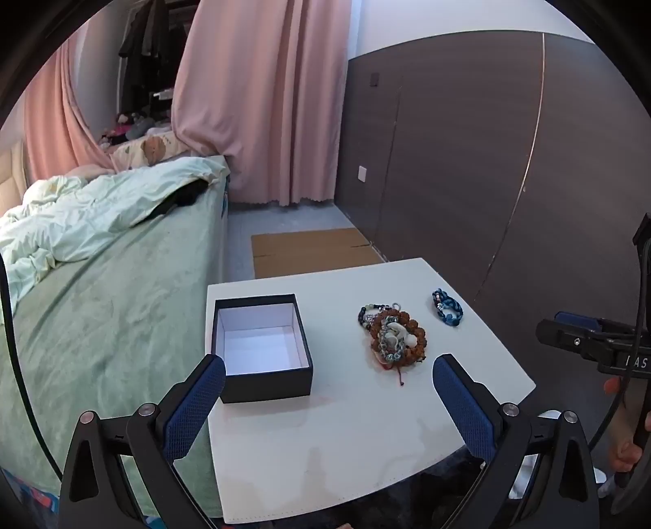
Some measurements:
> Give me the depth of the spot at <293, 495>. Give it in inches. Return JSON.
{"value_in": 6.8}
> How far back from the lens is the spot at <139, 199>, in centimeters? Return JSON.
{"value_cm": 56.4}
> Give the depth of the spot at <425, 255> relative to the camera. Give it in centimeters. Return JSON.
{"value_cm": 101.1}
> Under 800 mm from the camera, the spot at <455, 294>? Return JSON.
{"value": true}
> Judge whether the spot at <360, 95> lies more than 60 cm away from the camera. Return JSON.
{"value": true}
